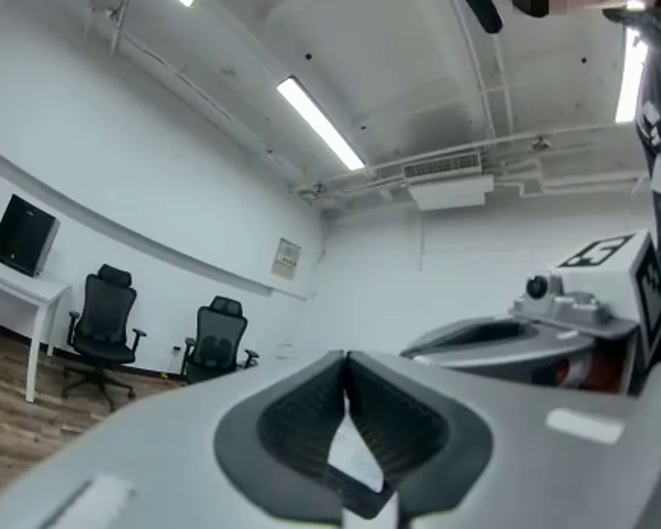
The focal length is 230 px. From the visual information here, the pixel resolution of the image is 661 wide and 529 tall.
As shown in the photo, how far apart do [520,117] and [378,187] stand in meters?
1.958

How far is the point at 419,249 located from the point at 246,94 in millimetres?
2864

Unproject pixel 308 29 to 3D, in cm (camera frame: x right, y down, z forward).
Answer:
(-22.2, -203.4, 139.6)

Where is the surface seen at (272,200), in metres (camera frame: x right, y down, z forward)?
(-0.838, -0.897, 3.126)

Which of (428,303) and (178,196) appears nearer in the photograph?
(178,196)

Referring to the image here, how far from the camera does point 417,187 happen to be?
2.410 metres

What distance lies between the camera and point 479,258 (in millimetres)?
2406

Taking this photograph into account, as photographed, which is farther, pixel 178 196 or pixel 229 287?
pixel 229 287

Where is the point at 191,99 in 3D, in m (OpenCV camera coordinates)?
(-1.621, -1.835, 1.999)

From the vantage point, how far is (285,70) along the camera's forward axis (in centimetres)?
163.5

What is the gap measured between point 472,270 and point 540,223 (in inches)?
39.82

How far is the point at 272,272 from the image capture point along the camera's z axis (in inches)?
125.83

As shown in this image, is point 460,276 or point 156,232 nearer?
point 156,232

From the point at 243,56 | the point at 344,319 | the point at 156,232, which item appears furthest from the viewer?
the point at 344,319

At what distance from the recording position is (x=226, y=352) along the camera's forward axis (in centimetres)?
211.9

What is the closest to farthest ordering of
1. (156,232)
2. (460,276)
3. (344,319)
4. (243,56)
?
(243,56)
(156,232)
(460,276)
(344,319)

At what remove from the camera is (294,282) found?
351.4 cm

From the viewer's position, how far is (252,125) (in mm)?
2319

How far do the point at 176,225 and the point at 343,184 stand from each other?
2.281 meters

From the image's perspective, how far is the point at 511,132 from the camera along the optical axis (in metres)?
1.797

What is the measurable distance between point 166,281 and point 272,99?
7.597 feet

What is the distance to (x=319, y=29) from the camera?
1386mm

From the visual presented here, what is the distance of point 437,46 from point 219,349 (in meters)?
3.415
